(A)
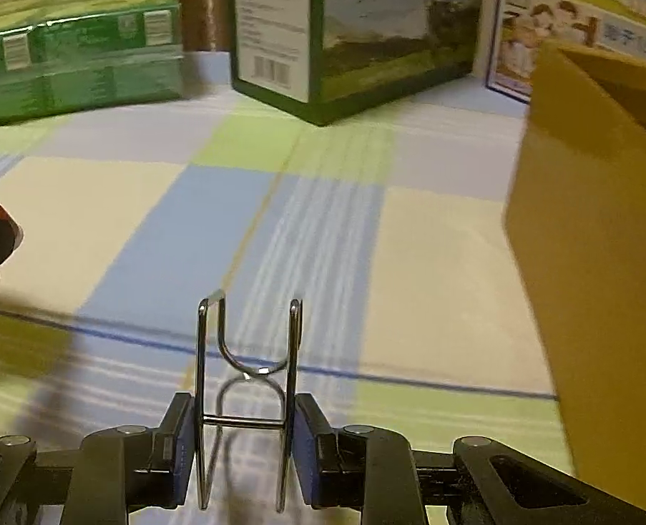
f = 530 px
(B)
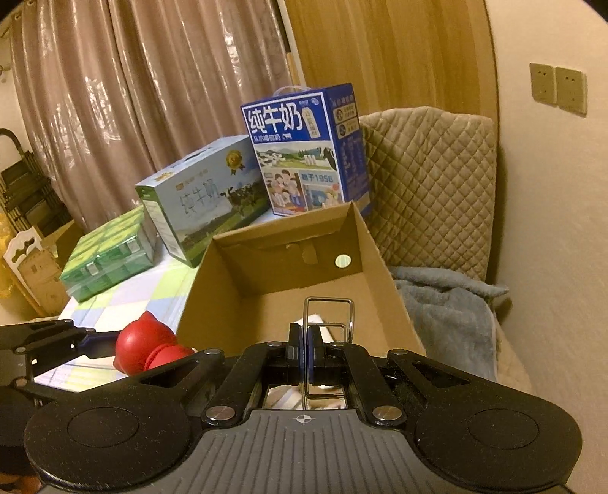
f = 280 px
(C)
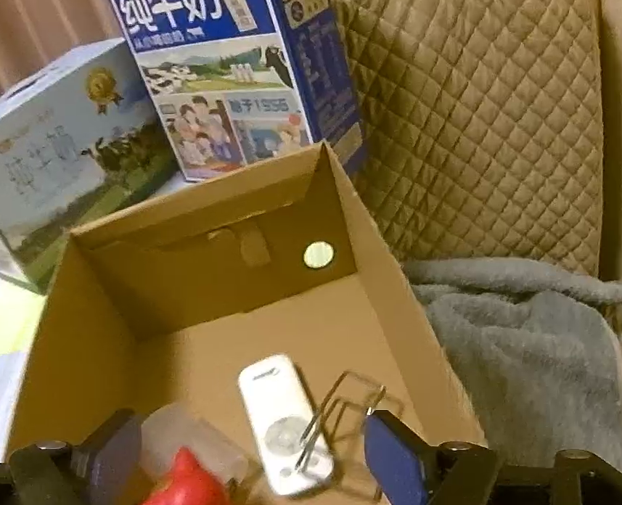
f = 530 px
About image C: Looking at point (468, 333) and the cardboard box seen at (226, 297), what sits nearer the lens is the cardboard box seen at (226, 297).
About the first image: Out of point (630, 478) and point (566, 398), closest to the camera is point (630, 478).
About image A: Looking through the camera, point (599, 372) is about 194mm away.
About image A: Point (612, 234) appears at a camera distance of 191mm.
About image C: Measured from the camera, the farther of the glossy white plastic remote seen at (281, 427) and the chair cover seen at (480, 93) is the chair cover.
